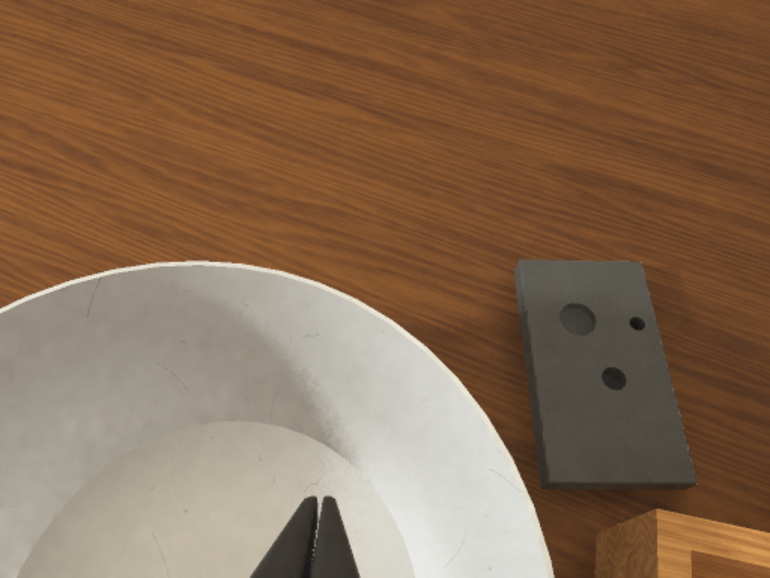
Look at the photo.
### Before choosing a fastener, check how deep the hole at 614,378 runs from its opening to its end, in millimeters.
7 mm

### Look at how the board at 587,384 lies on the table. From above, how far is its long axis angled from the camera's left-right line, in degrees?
90°

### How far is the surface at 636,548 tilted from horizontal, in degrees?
90°

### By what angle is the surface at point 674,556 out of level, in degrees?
0°

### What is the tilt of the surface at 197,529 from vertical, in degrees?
90°

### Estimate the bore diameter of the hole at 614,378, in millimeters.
9 mm

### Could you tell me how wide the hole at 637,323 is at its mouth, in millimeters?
6 mm

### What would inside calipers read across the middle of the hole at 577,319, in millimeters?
14 mm

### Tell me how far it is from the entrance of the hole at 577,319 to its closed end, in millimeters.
4 mm

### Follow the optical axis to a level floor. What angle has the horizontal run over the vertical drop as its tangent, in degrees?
30°

